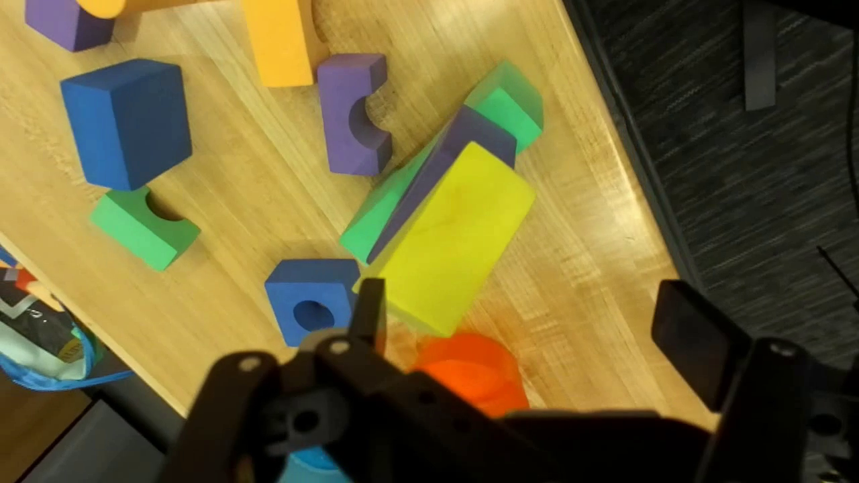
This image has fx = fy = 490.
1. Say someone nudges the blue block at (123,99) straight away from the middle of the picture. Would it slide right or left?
left
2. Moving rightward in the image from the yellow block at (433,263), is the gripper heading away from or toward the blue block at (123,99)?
away from
